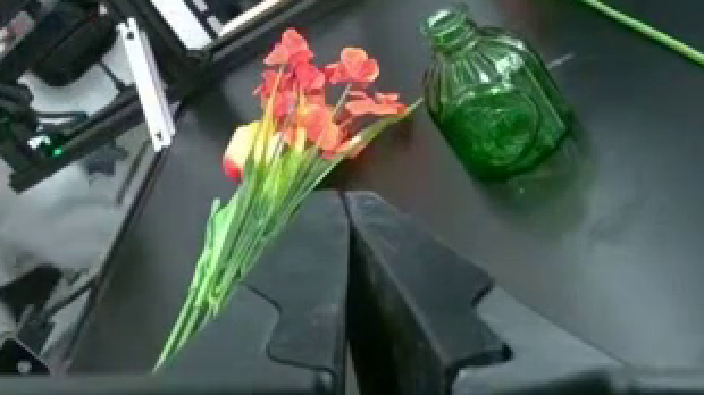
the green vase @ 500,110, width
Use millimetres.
about 61 mm
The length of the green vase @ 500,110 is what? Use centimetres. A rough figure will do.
about 9 cm
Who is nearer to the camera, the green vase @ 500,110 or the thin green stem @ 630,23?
the green vase
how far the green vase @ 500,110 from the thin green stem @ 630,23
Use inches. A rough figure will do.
about 5 in
